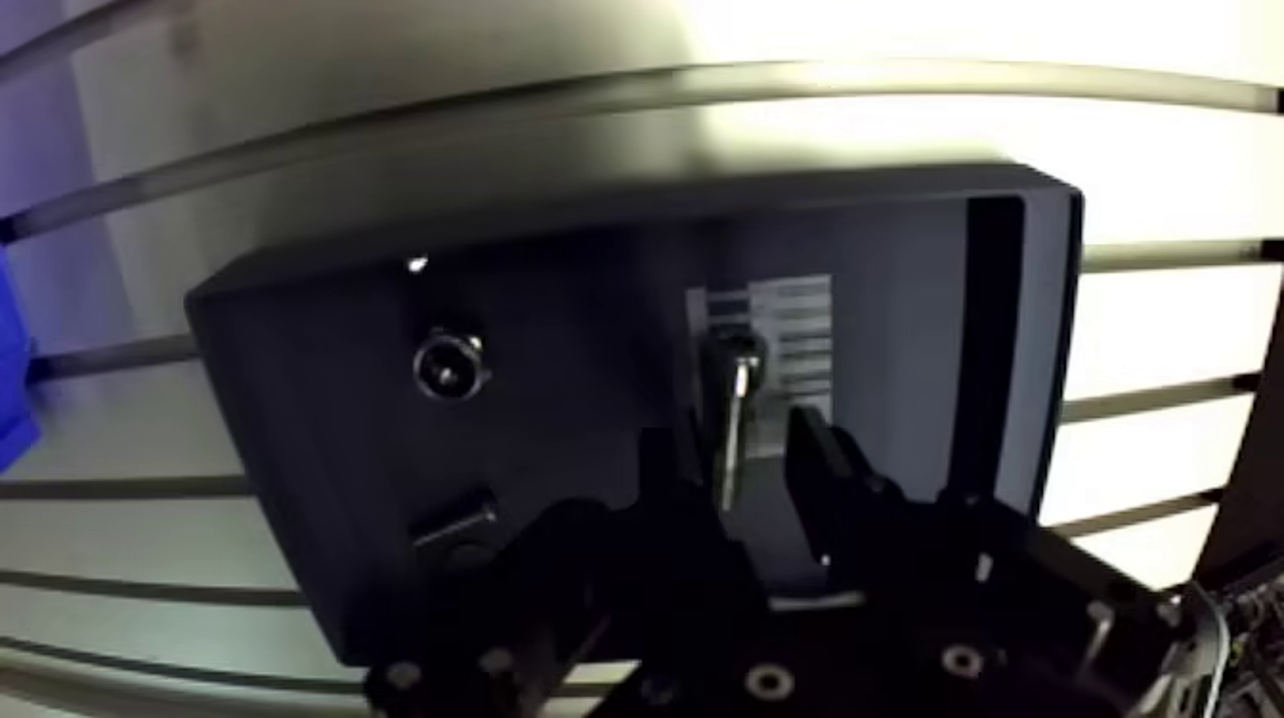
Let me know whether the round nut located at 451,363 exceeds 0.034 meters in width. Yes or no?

no

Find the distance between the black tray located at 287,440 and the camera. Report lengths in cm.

18.5

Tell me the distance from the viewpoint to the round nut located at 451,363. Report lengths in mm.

178

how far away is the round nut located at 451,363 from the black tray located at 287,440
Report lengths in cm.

5.3

